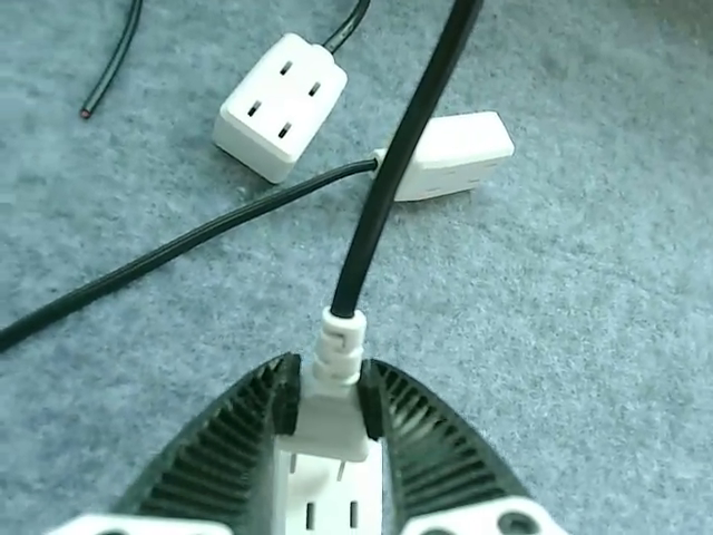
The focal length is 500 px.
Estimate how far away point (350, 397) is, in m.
0.116
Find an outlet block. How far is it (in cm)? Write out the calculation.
Location: (280, 106)
Edge pixels: (241, 160), (318, 46)
Apparent size = √((318 - 241)² + (160 - 46)²) = 138 px
True size ≈ 5.0 cm
Distance = focal length × true size / apparent size = 500 × 5.0 / 138 = 18.1 cm
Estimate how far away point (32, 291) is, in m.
0.140
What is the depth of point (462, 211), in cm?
21.0
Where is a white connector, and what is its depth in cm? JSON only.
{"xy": [331, 436], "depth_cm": 11.7}
